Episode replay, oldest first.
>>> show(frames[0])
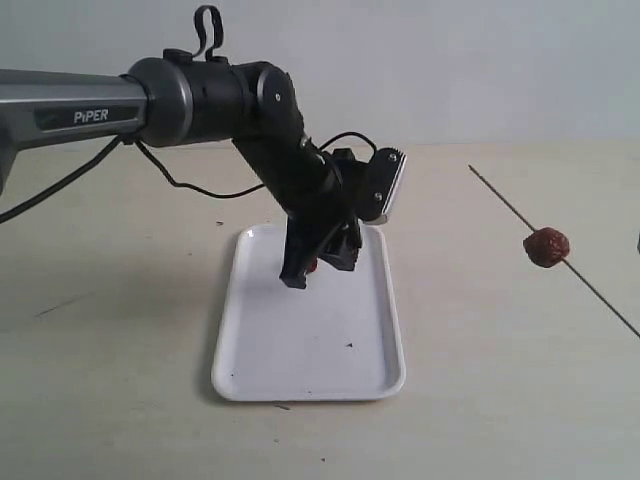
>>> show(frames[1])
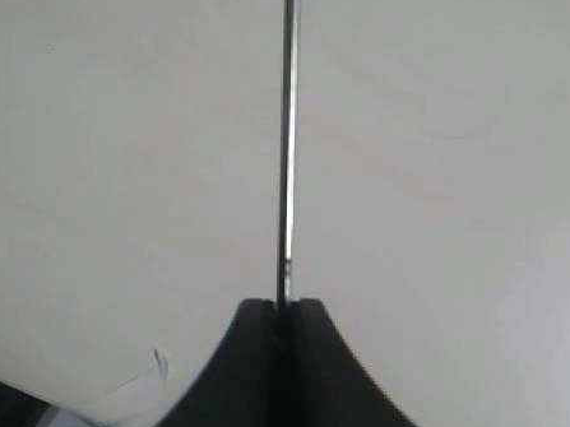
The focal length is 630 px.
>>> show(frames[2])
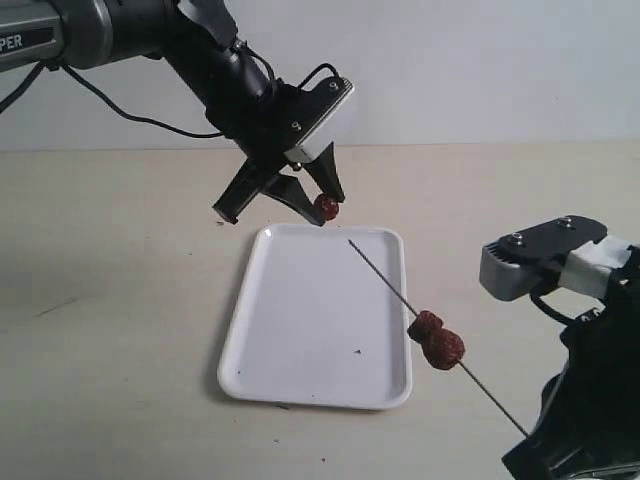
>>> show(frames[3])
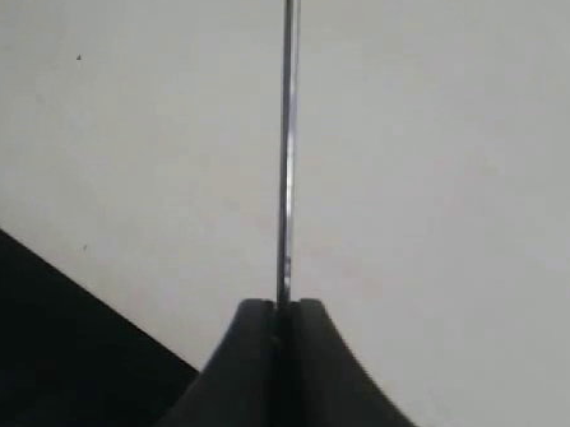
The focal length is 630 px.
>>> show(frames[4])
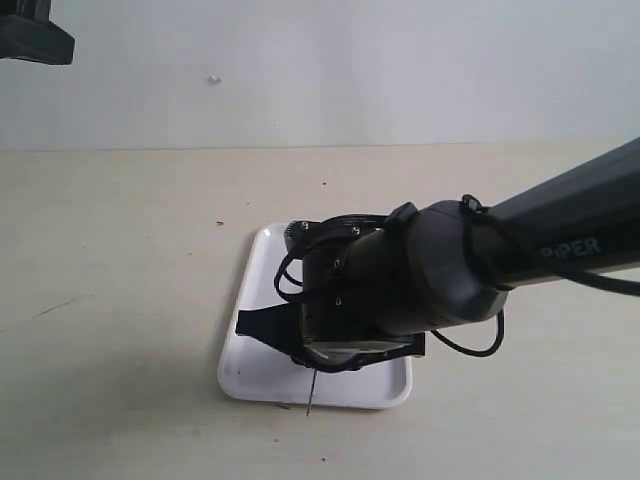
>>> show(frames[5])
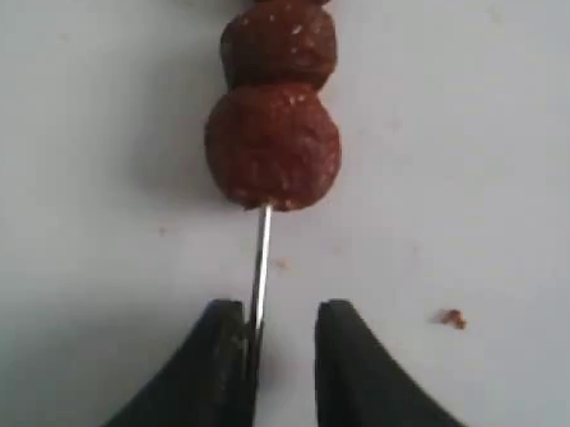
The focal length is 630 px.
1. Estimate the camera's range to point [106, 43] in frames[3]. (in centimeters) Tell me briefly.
About 26.7 centimetres from the camera.
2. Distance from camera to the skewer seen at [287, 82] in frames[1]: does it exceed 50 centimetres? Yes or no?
no
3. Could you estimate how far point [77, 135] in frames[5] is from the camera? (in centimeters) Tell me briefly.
Looks like 15.3 centimetres.
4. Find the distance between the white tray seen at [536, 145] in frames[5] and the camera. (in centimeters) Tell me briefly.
I'd say 14.2 centimetres.
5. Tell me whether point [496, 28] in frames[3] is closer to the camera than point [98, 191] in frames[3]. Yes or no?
yes
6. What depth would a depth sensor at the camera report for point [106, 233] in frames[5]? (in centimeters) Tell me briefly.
Maybe 15.0 centimetres.
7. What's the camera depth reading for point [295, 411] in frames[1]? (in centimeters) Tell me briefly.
It's about 9.7 centimetres away.
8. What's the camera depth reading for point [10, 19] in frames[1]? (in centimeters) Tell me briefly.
It's 27.4 centimetres away.
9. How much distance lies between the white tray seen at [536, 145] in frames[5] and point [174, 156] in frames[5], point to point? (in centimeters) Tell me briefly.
Somewhere around 8.3 centimetres.
